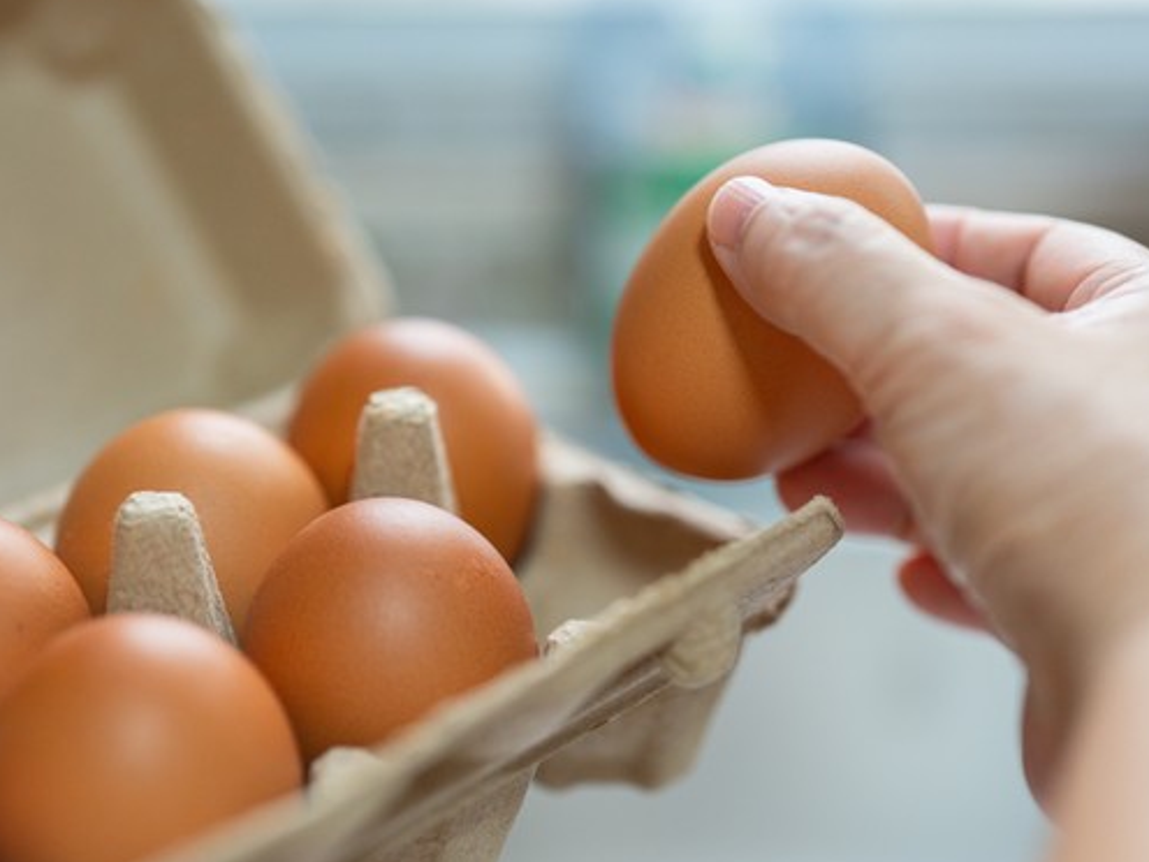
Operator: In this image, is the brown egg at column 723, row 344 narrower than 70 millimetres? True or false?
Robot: true
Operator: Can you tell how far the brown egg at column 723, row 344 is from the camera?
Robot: 414 millimetres
